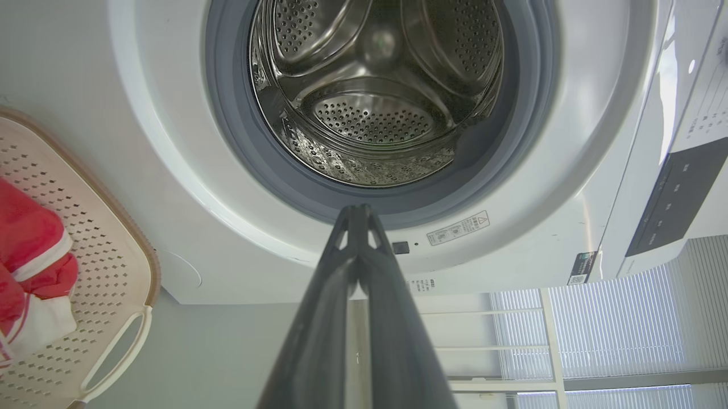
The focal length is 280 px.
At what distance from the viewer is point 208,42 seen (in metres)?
0.268

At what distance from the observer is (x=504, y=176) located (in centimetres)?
31.6

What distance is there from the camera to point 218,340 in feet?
2.155

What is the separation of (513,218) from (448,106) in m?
0.386

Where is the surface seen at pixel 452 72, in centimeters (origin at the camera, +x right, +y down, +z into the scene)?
(19.5, -27.2, 60.4)

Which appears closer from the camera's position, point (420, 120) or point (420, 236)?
point (420, 236)

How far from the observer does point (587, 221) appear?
31.8cm

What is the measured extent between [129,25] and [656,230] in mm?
627

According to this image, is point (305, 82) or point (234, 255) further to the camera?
point (305, 82)

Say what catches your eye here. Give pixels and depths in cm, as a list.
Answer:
- drum [375, 113]: 70.6 cm
- basket [107, 239]: 36.9 cm

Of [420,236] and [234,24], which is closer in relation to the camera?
[234,24]

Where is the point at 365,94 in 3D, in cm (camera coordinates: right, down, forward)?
(0.7, -25.1, 67.6)

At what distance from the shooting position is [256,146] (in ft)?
1.126

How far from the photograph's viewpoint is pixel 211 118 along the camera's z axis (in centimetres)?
31.6

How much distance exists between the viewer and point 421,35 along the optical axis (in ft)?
1.921

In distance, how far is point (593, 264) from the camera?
14.05 inches

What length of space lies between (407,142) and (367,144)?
0.106m

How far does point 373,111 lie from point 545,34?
0.491 meters
